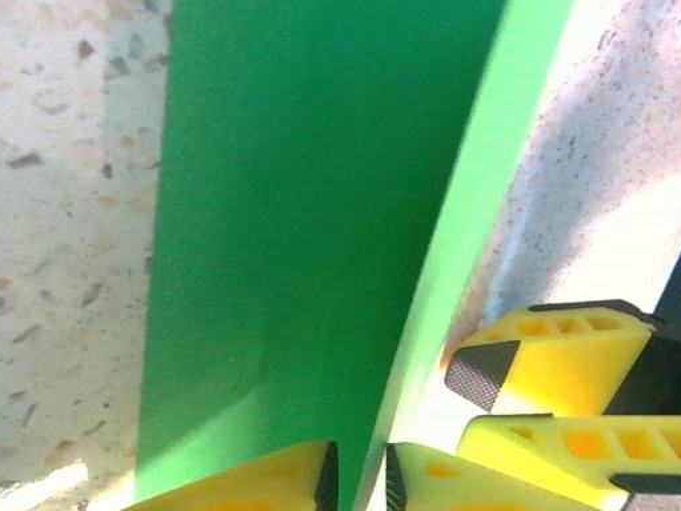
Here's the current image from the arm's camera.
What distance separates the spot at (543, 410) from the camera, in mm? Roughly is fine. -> About 171 mm
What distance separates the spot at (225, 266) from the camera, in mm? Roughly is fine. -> About 78 mm
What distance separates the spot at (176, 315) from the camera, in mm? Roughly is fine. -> About 81 mm
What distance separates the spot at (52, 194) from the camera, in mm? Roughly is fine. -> About 63 mm
